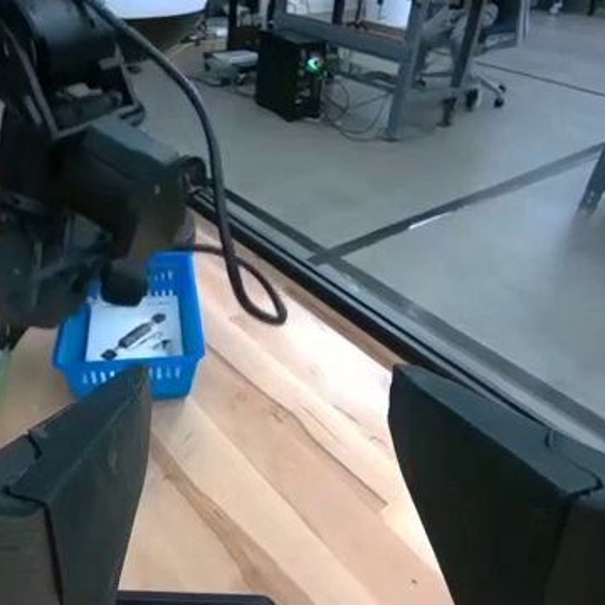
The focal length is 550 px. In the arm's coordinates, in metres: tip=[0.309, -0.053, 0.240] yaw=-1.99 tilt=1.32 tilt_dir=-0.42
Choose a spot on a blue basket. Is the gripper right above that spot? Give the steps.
Blue basket: pixel (135, 336)
Going straight down, the gripper lands: below the image
Offset right in the image ≈ -0.098 m
Offset up in the image ≈ 0.302 m
Image right, in the arm's axes = (cos(yaw), sin(yaw)) = (cos(-1.99), sin(-1.99)) = (-0.407, -0.913)
Image up, in the arm's axes = (-sin(yaw), cos(yaw)) = (0.913, -0.407)
Move = offset right × image right + offset up × image up = -0.098 × (-0.407, -0.913) + 0.302 × (0.913, -0.407) = (0.316, -0.033) m
Goal = tip + move = (0.309, -0.053) + (0.316, -0.033) = (0.625, -0.086) m
Distance to move = √(0.316² + (-0.033)²) = 0.318 m
Lined up (within 0.02 m)? 0.318 ≥ 0.02, so no
